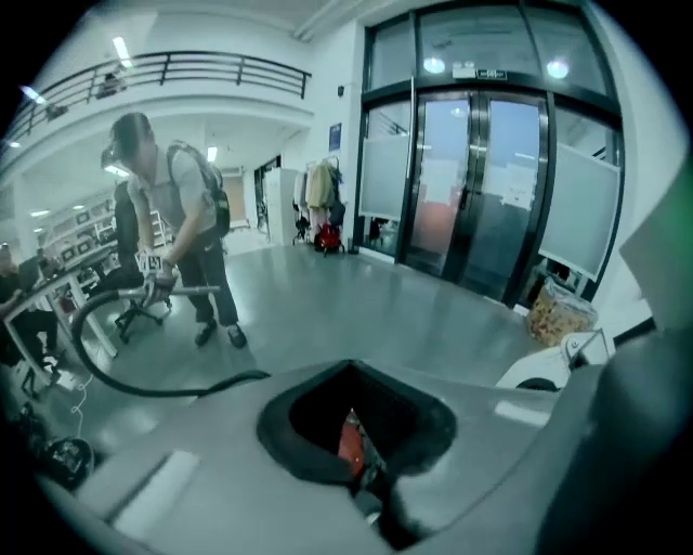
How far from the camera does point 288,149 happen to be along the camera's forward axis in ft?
10.18

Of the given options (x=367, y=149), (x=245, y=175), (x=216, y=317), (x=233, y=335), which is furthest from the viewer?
(x=245, y=175)

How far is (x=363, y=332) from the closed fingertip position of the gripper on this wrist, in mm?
1116

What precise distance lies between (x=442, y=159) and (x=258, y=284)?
2.63m

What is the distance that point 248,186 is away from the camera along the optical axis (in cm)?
560.9

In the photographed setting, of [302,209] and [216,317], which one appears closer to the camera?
[216,317]

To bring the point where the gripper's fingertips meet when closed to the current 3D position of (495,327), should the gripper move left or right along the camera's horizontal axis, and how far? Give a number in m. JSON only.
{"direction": "right", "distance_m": 1.322}

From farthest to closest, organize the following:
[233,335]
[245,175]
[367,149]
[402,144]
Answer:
1. [245,175]
2. [367,149]
3. [402,144]
4. [233,335]

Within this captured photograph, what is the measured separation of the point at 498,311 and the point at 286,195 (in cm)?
402.5

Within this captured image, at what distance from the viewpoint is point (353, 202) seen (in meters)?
2.59

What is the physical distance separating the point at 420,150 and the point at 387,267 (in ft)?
5.44

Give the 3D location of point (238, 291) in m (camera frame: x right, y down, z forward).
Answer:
(-1.190, 0.142, 1.571)

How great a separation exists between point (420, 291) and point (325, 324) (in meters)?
1.13

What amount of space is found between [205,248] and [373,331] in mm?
1273

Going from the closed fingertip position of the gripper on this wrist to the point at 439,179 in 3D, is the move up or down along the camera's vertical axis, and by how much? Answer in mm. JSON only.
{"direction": "up", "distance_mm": 1260}

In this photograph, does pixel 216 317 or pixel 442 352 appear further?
pixel 216 317

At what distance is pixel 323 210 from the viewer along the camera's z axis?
2.50m

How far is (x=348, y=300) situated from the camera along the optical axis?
152.2 cm

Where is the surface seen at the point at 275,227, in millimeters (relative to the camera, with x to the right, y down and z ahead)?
(-1737, -1216, 3601)

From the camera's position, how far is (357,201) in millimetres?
2631

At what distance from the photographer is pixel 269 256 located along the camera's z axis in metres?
2.61

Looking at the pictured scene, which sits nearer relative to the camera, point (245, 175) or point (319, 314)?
point (319, 314)

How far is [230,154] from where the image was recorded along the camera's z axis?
345.0 cm

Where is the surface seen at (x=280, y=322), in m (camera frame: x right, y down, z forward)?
(-0.534, 0.353, 1.210)

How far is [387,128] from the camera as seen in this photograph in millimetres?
1863

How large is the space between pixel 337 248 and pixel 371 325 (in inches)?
75.50

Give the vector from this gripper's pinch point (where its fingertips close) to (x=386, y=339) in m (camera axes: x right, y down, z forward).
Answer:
(0.259, 0.386, 0.990)
